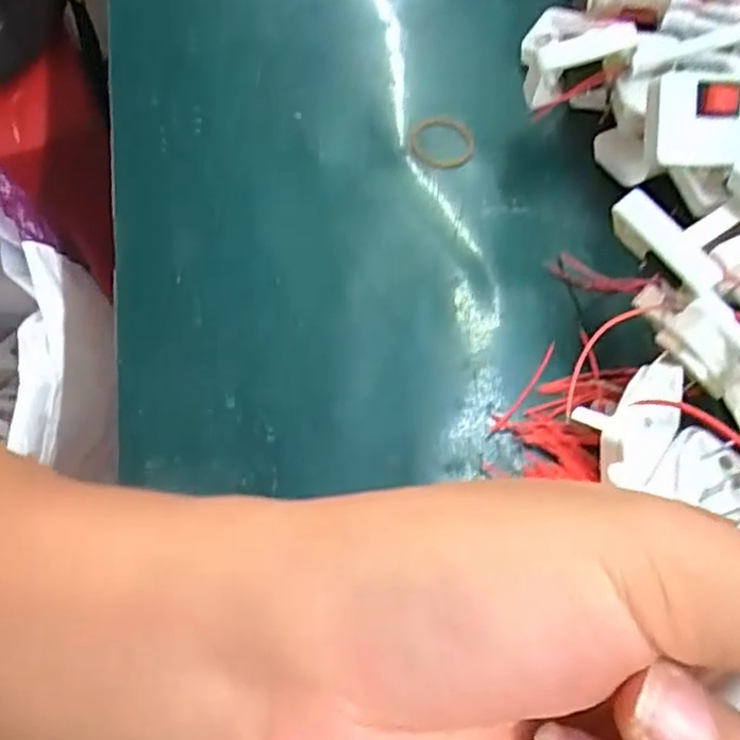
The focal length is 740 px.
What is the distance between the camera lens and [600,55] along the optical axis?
0.336 metres

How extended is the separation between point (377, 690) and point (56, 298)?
399 mm

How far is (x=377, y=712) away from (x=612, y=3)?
0.406 meters

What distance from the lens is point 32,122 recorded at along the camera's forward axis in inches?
25.18

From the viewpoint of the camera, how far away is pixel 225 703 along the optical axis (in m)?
0.119

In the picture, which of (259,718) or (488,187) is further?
(488,187)

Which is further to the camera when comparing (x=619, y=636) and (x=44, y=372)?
(x=44, y=372)

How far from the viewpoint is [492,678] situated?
0.361 feet

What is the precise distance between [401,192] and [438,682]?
26.9 centimetres

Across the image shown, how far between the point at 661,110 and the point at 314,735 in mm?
288

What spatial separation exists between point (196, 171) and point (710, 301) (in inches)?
10.04

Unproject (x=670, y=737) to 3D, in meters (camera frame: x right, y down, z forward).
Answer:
(0.044, 0.054, 0.111)

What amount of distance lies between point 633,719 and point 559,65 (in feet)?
0.964

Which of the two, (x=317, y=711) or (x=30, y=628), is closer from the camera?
(x=317, y=711)

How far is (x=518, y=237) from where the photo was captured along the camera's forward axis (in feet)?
1.137

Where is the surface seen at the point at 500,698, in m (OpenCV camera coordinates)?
(0.019, 0.049, 0.111)

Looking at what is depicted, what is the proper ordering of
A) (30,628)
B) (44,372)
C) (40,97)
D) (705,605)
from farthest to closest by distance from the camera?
1. (40,97)
2. (44,372)
3. (30,628)
4. (705,605)

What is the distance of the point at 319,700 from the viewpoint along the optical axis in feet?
0.374

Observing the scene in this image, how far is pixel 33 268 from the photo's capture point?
0.459 meters

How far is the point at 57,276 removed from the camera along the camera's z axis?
0.457 meters

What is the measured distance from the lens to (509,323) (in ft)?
1.100

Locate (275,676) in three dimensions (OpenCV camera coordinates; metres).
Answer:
(-0.015, 0.048, 0.117)

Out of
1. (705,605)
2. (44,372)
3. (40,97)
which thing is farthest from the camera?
(40,97)
